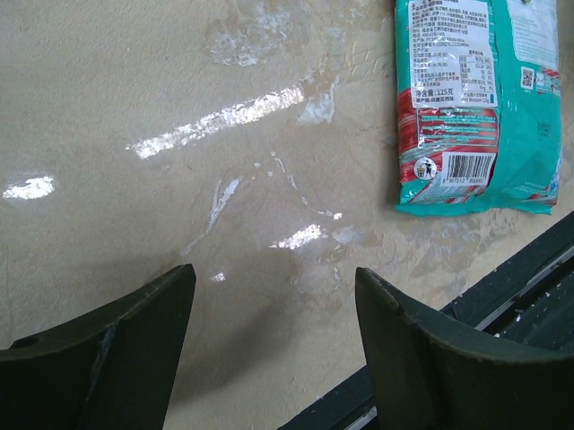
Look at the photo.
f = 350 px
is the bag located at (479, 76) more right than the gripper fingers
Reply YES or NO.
YES

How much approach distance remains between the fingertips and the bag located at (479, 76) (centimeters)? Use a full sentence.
In the gripper's forward direction, the gap from the tips to the bag located at (479, 76) measures 10.0 cm.

